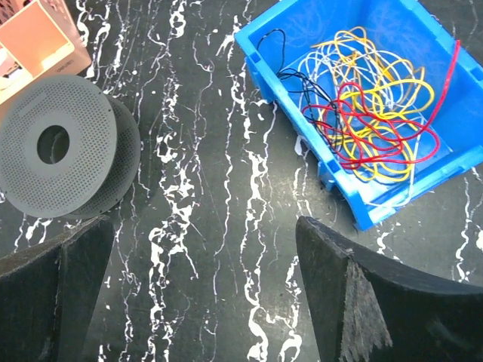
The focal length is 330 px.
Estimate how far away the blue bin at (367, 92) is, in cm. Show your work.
Physical size ≈ 15.5 cm
Edge pixels: (301, 138), (449, 35)
Size in the image = √((449 − 301)² + (138 − 35)²) = 180 px
Depth = focal length × physical size ÷ size in the image = 330 × 15.5 ÷ 180 = 28.4 cm
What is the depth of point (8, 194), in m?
0.447
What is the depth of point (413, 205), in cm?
37.5
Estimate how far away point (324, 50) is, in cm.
40.9
